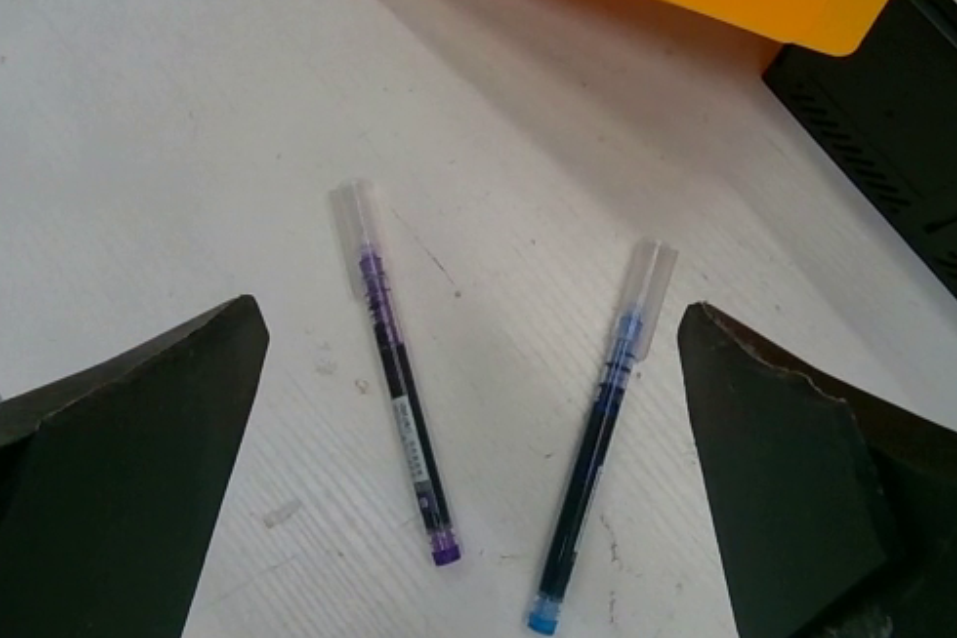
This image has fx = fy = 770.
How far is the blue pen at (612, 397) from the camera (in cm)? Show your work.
Real span: about 14.2 cm
Edge pixels: (544, 635), (657, 243)
Apparent span = sqrt((657 - 544)^2 + (635 - 243)^2) = 408 px
Depth = focal length * real span / apparent span = 770 * 14.2 / 408 = 26.8 cm
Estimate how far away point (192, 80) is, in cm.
30.9
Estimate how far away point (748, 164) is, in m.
0.299
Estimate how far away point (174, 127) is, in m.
0.304
